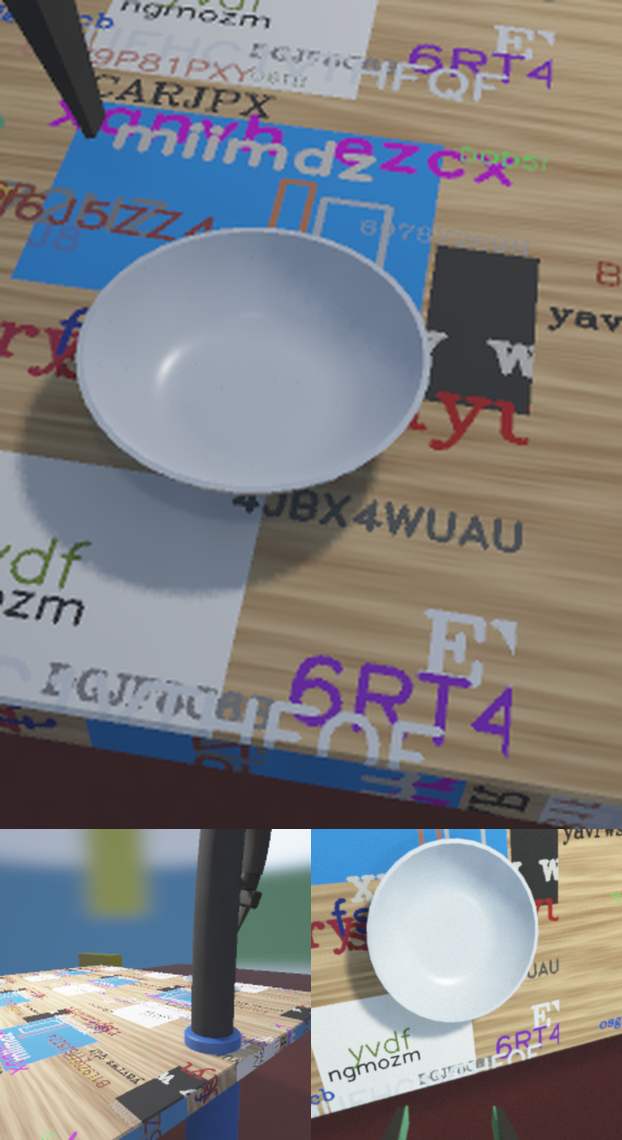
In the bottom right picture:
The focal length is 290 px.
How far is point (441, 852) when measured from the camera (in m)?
0.23

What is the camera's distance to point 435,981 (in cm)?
27.6

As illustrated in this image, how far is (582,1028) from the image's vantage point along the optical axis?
0.36 metres

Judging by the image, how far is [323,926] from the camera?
24.3 cm

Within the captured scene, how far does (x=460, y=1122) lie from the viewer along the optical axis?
42.01 inches

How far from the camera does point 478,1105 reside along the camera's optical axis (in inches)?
42.41

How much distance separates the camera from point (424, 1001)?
0.26 m

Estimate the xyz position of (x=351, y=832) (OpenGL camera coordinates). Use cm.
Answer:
(-9.1, 12.0, -23.6)

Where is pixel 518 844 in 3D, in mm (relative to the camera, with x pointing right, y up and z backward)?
(47, 129, -282)

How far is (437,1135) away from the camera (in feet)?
3.43

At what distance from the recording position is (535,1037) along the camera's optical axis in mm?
337
